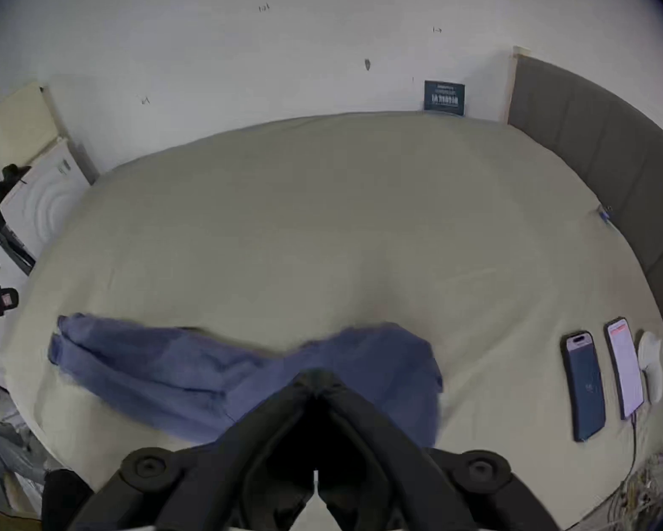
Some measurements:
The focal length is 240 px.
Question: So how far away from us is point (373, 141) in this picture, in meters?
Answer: 0.583 m

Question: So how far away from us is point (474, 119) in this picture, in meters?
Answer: 0.718 m

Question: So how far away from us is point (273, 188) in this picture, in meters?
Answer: 0.476 m

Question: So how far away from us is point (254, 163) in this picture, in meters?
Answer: 0.572 m

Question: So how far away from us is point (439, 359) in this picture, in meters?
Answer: 0.240 m

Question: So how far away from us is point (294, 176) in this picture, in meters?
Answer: 0.497 m

